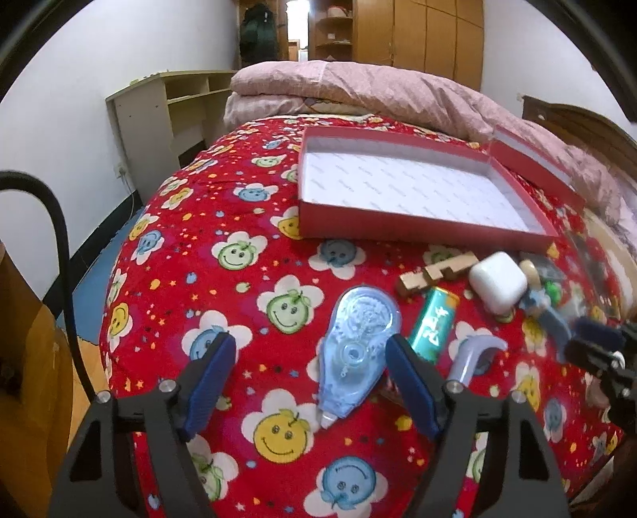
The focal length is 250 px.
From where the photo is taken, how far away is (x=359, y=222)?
0.164 metres

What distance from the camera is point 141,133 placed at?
0.919 m

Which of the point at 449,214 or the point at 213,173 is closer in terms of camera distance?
the point at 449,214

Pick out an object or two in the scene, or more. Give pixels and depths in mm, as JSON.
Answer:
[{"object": "empty red box", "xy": [418, 229], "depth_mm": 164}, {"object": "wooden block", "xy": [438, 273], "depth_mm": 151}, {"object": "blue correction-tape dispenser", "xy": [358, 347], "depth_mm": 120}, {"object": "green tube", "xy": [434, 323], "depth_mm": 129}]

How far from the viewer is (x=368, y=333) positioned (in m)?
0.123

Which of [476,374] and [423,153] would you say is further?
[423,153]

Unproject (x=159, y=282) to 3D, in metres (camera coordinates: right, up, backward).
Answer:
(-0.106, -0.007, -0.150)

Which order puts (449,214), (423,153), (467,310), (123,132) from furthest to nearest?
(123,132) → (423,153) → (449,214) → (467,310)

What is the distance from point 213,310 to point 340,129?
25.5cm

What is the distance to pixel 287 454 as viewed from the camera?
94 millimetres

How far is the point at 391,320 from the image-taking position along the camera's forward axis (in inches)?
4.96

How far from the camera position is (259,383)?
0.386 ft

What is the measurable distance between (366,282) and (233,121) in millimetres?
789

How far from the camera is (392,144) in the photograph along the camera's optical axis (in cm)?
27.1

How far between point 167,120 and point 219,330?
1.282m

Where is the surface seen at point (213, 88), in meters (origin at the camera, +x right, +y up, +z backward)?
(-0.754, 1.458, -1.423)

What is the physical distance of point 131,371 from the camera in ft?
0.364

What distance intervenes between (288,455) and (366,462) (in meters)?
0.039
